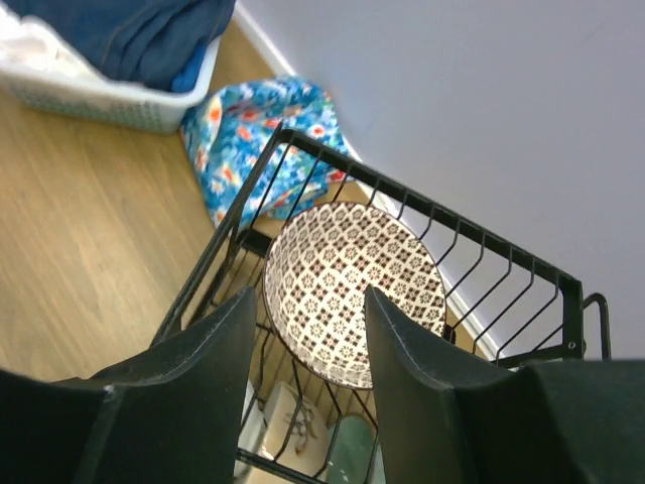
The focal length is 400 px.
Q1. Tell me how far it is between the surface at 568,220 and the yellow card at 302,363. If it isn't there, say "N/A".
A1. N/A

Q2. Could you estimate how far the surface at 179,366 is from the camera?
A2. That's 7.9 centimetres.

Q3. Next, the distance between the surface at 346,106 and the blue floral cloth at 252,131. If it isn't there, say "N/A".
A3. ~16.1 centimetres

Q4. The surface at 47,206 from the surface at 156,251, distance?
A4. Somewhere around 13.1 centimetres.

